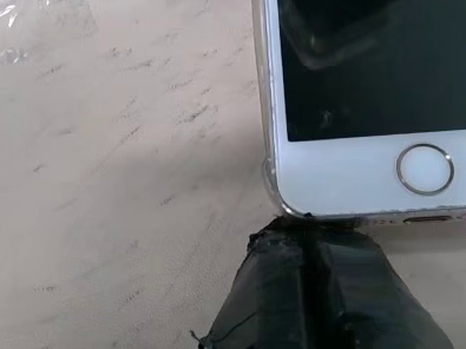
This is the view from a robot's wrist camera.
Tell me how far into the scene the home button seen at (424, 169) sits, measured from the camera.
0.090 metres
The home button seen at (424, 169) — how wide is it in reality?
0.011 metres
